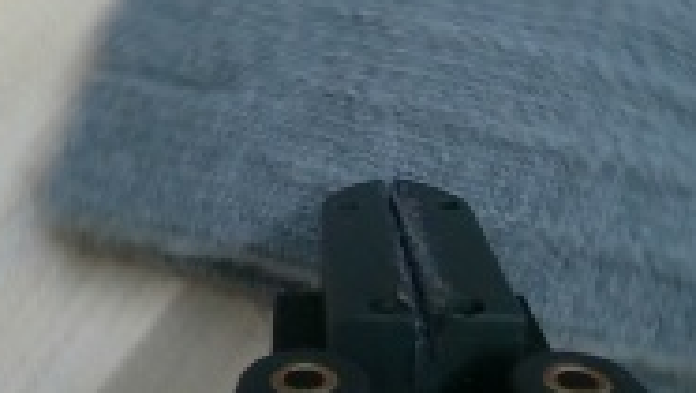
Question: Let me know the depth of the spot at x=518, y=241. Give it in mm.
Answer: It's 98 millimeters away.

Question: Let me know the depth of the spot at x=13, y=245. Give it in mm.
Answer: It's 118 millimeters away.

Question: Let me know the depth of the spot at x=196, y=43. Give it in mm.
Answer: It's 135 millimeters away.

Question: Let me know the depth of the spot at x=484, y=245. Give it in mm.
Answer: It's 85 millimeters away.

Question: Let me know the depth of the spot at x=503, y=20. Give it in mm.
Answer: It's 111 millimeters away.

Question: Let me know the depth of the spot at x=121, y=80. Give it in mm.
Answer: It's 132 millimeters away.

